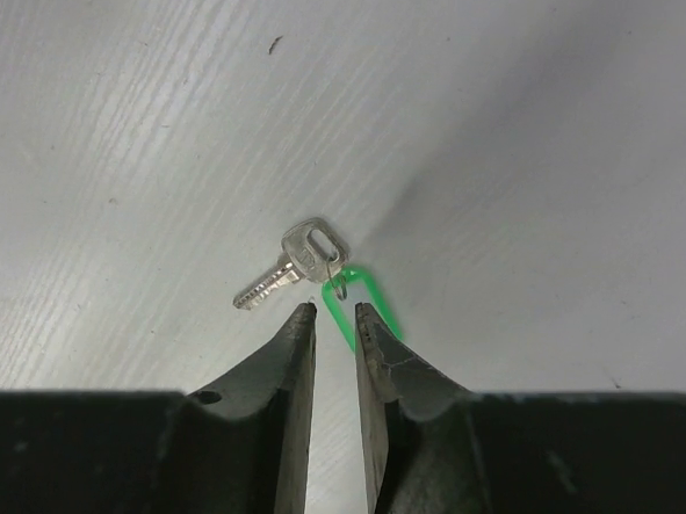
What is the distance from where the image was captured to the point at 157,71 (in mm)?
151

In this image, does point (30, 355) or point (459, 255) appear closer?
point (459, 255)

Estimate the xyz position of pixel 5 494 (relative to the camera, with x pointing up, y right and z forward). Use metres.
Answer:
(-0.016, -0.023, 0.030)

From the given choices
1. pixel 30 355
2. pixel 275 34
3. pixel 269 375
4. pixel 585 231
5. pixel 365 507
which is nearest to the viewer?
pixel 269 375

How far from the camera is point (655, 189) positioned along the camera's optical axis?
166mm

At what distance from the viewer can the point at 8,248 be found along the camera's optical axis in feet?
0.586

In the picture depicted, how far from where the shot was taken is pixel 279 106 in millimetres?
155

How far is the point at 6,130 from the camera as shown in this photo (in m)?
0.159

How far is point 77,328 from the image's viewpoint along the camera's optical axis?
195 mm

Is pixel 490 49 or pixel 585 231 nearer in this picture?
pixel 490 49

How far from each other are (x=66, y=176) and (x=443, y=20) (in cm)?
14.4

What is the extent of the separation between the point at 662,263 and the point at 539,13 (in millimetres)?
109

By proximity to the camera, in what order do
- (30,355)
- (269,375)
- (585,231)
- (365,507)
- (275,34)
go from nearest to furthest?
(269,375), (275,34), (585,231), (30,355), (365,507)

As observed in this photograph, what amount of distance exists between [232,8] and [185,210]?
0.235 ft

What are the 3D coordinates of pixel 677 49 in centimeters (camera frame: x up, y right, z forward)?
(6.7, 10.8, 14.7)

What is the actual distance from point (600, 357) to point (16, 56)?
25.3 centimetres

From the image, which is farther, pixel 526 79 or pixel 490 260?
pixel 490 260

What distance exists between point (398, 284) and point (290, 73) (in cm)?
8.9

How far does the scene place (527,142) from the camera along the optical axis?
0.523 ft

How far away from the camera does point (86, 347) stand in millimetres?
199

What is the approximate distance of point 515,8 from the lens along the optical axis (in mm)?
142

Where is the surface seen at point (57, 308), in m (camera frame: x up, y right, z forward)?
(-0.022, -0.121, 0.190)

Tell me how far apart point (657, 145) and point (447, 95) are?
0.078m
